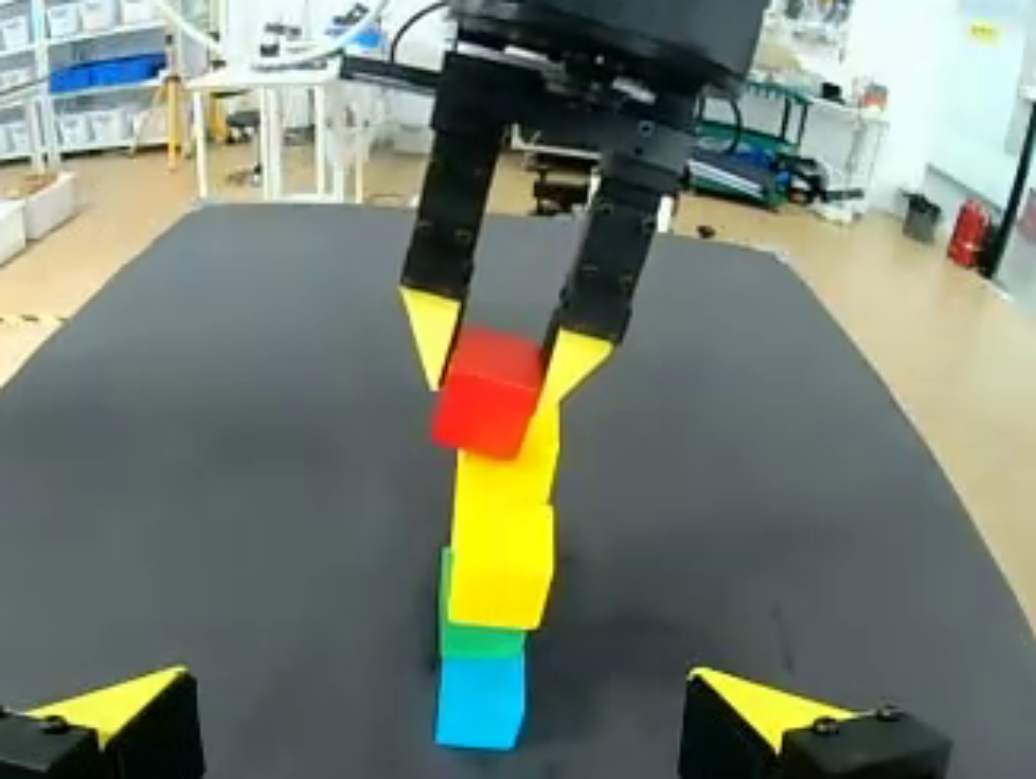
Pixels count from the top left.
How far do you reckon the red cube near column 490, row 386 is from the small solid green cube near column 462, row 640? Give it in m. It's about 0.089 metres.
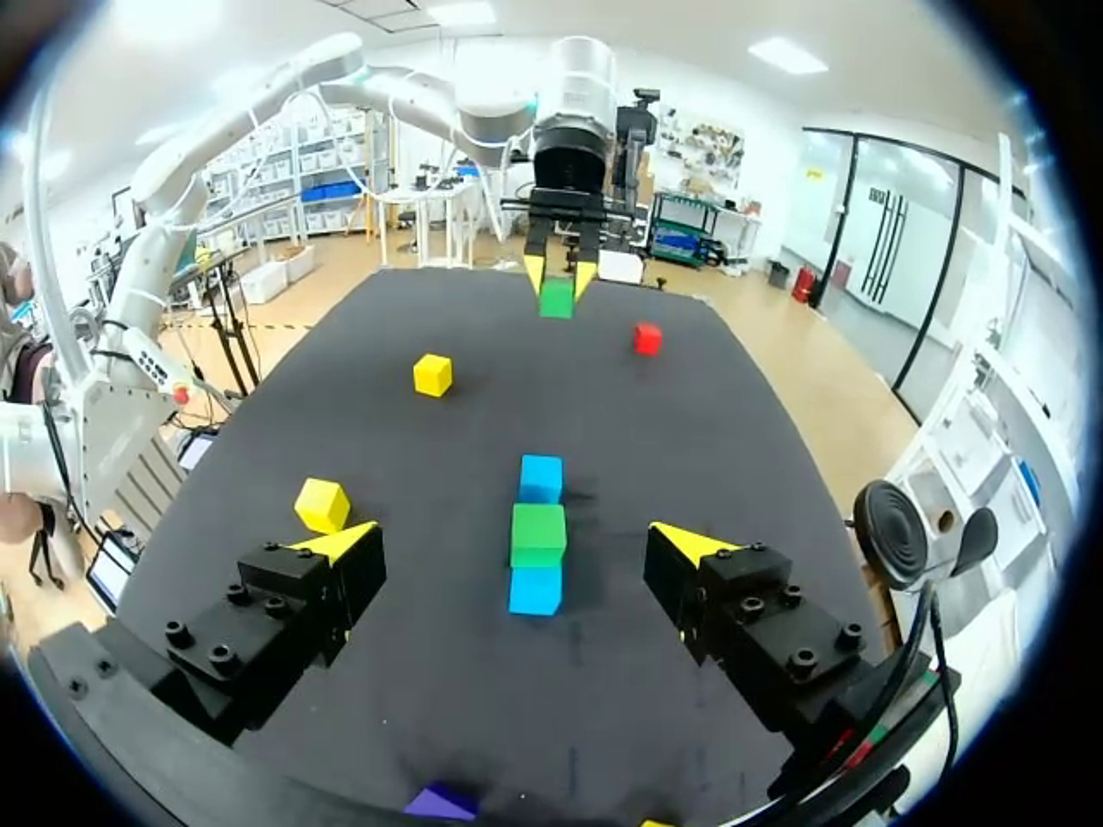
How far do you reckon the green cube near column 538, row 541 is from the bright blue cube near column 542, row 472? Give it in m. It's about 0.081 metres.
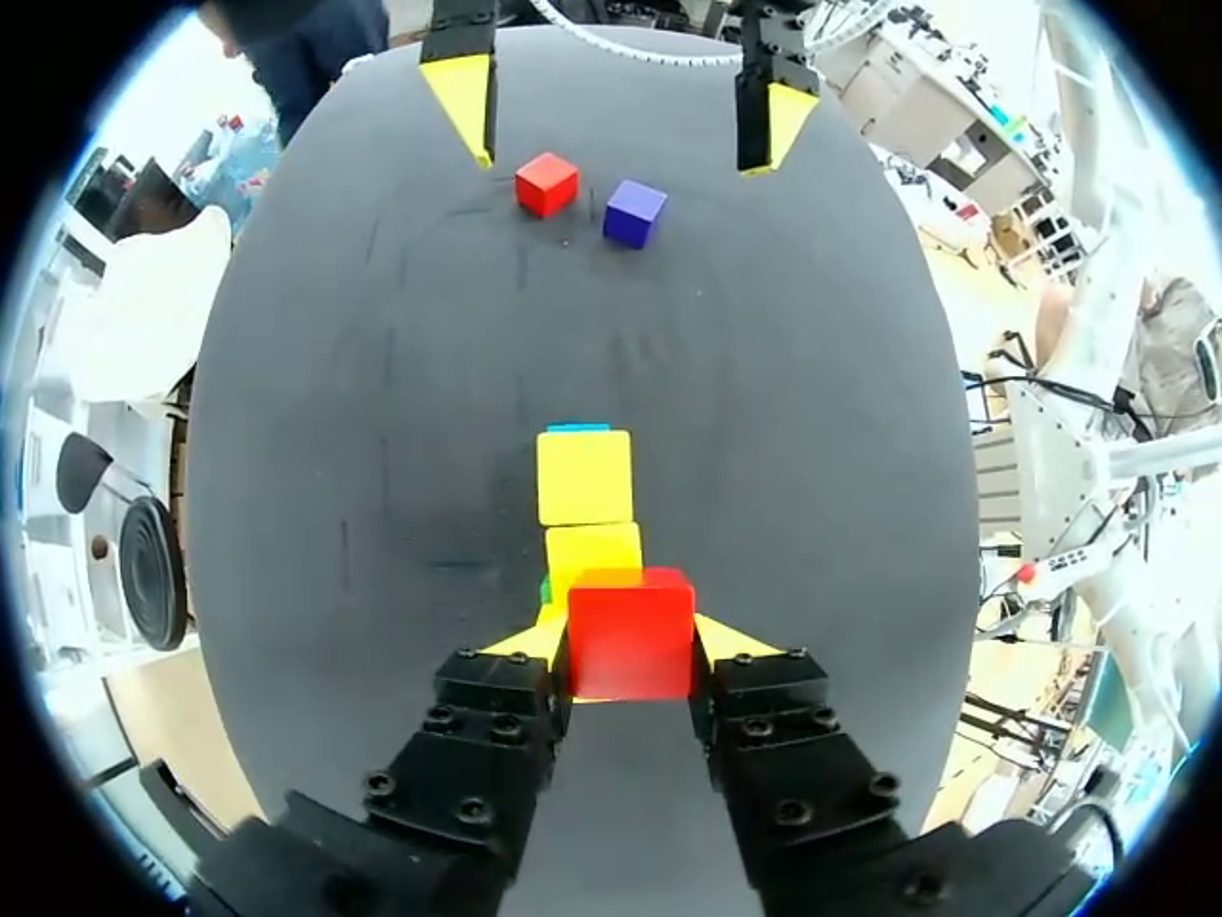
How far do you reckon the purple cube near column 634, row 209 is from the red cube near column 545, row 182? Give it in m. It's about 0.062 metres.
